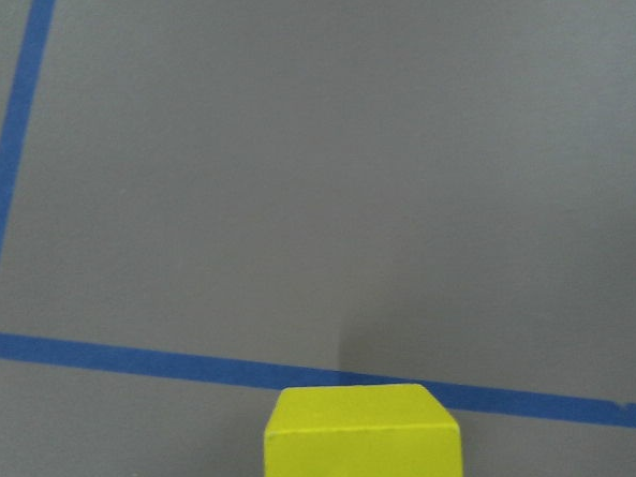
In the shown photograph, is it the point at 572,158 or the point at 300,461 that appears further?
the point at 572,158

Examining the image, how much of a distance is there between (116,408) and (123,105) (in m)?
0.13

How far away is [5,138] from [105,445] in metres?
0.14

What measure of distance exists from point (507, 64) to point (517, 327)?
119 millimetres

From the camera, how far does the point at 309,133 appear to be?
8.71 inches

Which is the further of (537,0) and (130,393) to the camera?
(537,0)

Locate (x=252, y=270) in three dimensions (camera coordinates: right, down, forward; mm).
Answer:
(-28, 14, 214)

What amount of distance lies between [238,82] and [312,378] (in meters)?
0.13

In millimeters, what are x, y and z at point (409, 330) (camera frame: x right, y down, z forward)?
(39, 40, 213)

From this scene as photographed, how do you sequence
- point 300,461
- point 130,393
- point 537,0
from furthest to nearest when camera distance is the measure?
point 537,0
point 130,393
point 300,461

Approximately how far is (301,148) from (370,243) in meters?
0.05

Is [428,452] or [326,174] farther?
[326,174]

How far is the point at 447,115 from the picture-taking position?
22.4 cm

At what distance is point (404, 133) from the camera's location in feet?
0.73

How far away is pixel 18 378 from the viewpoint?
0.21 metres

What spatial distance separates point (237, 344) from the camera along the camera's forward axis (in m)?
0.21

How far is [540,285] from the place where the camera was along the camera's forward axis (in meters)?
0.22

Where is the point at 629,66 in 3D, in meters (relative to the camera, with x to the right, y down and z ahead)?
(0.145, -0.080, 0.229)

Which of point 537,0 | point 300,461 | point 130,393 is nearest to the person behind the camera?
point 300,461

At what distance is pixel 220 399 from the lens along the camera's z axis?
20.8cm

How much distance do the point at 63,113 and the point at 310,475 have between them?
0.18 meters

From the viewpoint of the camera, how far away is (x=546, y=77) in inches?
8.96

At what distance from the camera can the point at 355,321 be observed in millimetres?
213
